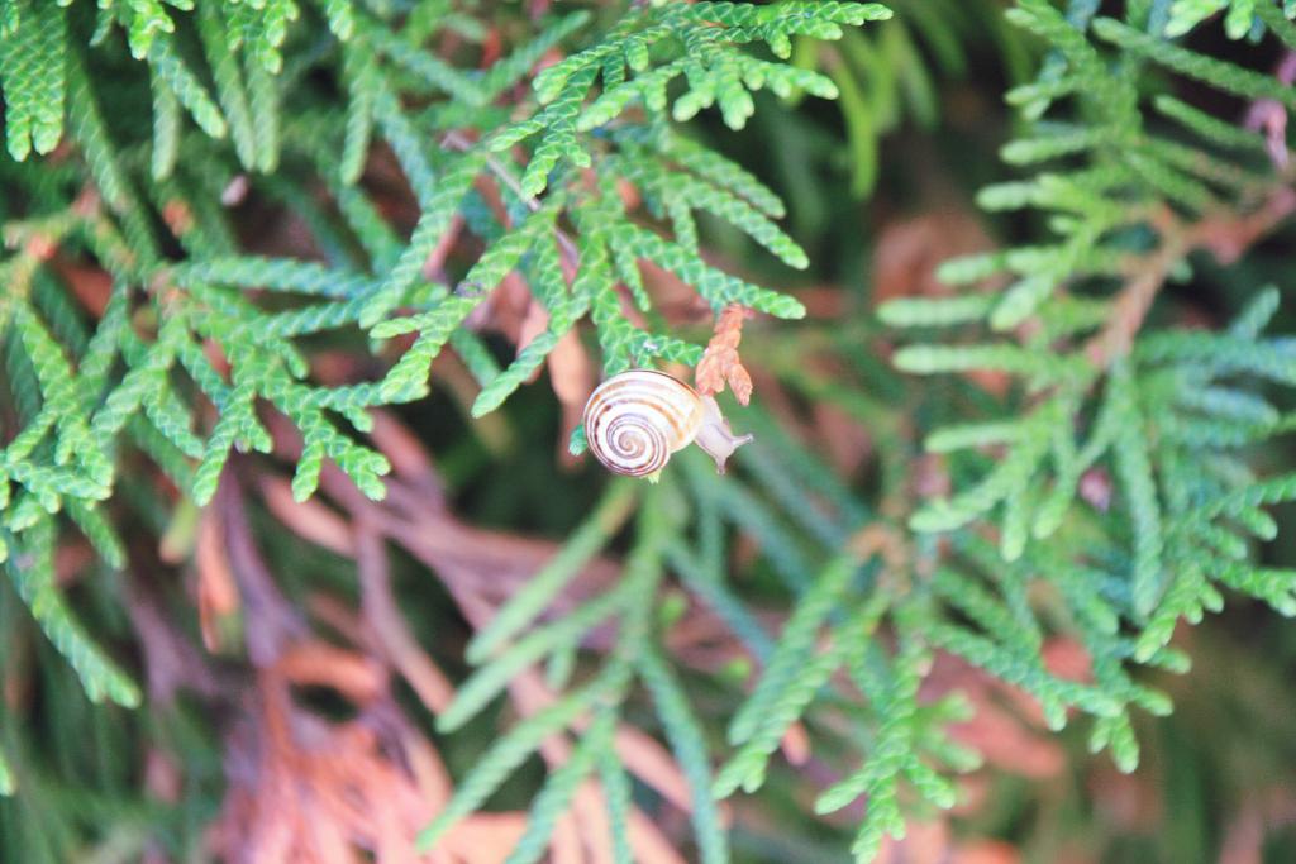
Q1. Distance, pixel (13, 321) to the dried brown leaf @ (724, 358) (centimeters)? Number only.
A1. 9.2

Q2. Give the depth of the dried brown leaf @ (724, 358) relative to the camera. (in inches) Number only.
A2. 7.6

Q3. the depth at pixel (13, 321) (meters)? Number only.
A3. 0.215

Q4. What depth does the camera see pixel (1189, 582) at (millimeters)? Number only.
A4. 213

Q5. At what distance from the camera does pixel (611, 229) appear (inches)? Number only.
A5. 8.2

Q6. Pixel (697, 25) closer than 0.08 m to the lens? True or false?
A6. False

